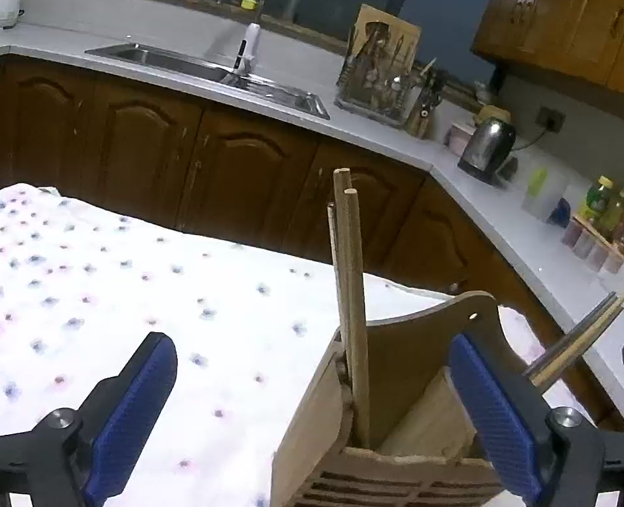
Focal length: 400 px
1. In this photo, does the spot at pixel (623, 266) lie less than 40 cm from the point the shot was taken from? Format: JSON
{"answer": false}
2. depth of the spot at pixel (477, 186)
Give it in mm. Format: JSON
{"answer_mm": 1198}
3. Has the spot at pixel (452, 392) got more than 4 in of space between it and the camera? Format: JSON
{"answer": true}
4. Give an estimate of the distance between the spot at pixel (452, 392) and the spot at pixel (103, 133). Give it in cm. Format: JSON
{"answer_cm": 120.7}
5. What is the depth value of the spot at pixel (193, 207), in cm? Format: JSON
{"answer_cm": 123.4}
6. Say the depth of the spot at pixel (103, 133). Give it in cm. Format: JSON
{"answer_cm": 107.0}
